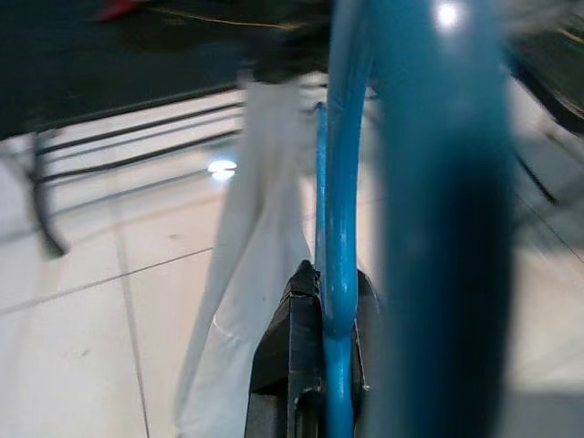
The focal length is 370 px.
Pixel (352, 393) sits 65mm from the camera.
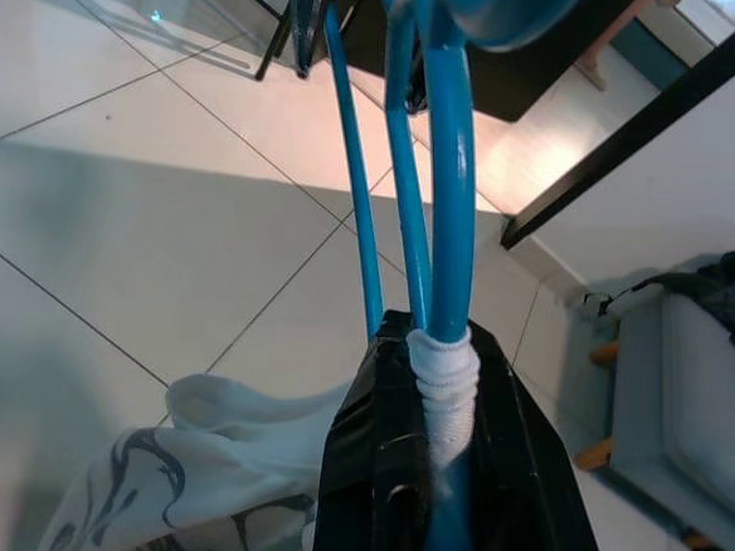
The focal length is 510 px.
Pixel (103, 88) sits 1005mm from the camera.
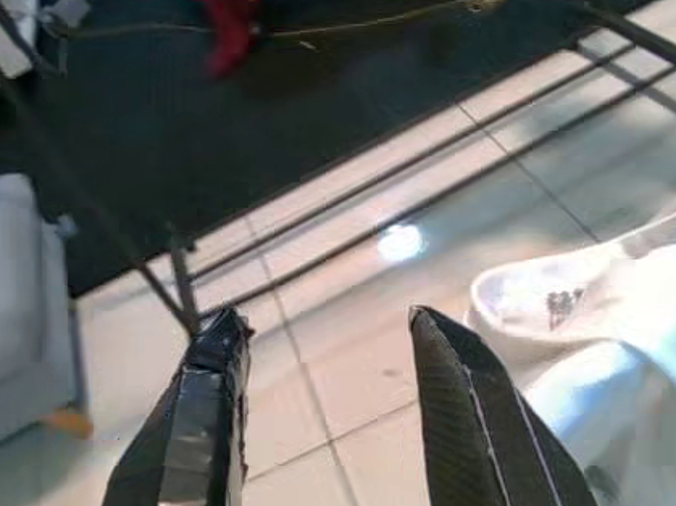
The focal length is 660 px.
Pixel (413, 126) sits 1350mm from the camera.
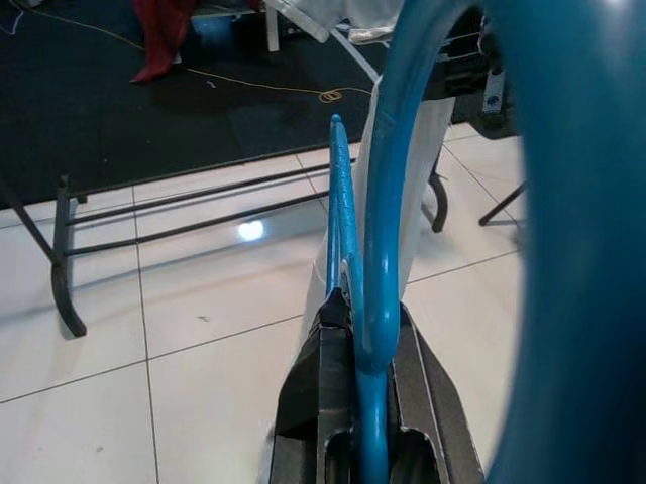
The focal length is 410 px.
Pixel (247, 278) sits 979mm from the camera.
